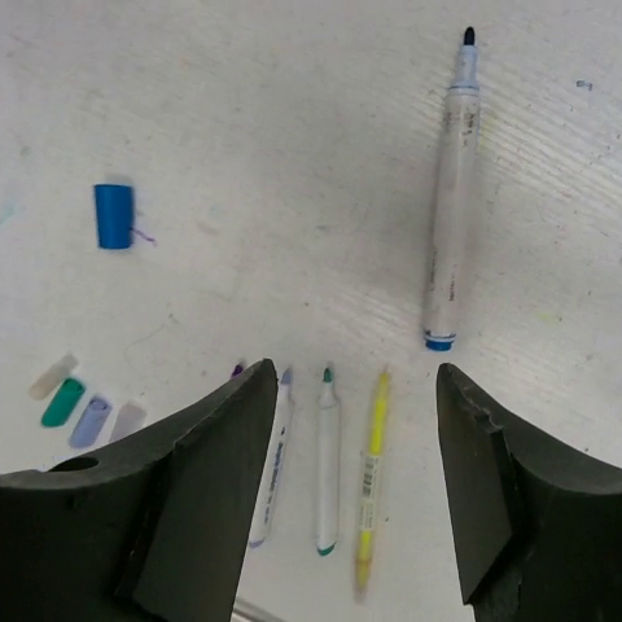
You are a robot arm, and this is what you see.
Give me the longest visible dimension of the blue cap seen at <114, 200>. 3.1 cm
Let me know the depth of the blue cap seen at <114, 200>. 24.4 cm
